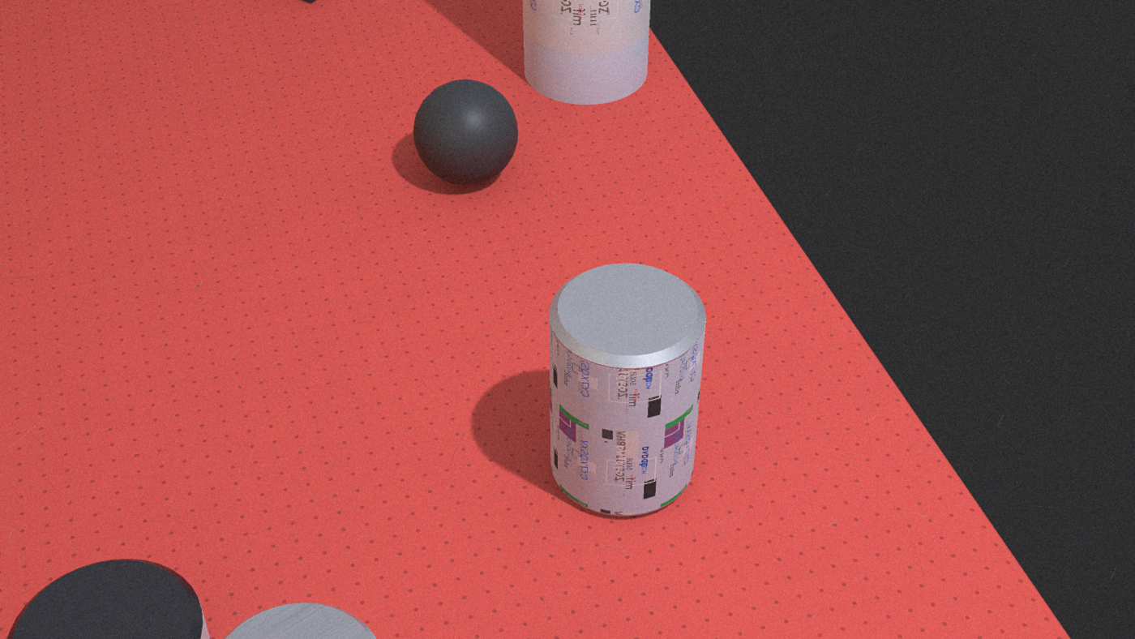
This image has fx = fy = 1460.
<question>So how far away from us is the ball at <465, 132> in this picture in m? Just the number.</question>
<answer>0.896</answer>
<question>How far into the scene is the can at <624, 387>, counting from the camera in m? Just the number.</question>
<answer>0.669</answer>
<question>Are the camera and the spot at <1112, 252> separated by more than 1.3 metres? Return a boolean.</question>
<answer>True</answer>
<question>Straight-line distance, the spot at <580, 463> to the ball at <465, 132> in m? Just the number.</question>
<answer>0.268</answer>
<question>What depth does the camera see the spot at <53, 371> at in m? Just the number.</question>
<answer>0.813</answer>
<question>Which is closer: the spot at <847, 70>, the spot at <580, 463>?</question>
<answer>spot at <580, 463></answer>
